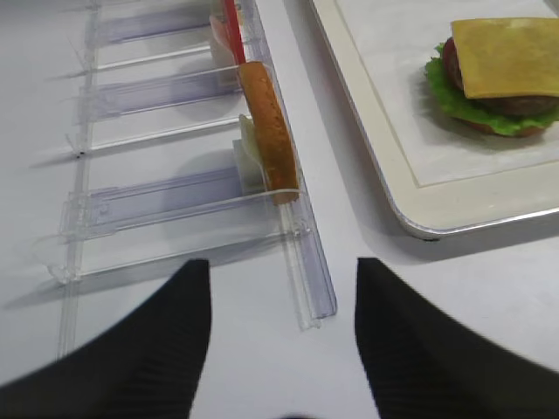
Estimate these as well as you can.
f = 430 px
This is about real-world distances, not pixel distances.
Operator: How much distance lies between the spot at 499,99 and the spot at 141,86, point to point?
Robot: approximately 314 mm
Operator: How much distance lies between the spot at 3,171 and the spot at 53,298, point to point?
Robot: approximately 139 mm
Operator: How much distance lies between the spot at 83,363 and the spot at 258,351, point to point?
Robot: approximately 217 mm
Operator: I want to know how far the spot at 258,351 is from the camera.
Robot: approximately 271 mm
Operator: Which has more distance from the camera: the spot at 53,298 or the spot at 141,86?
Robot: the spot at 141,86
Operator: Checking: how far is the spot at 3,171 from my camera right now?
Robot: approximately 369 mm
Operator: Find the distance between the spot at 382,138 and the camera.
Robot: approximately 353 mm
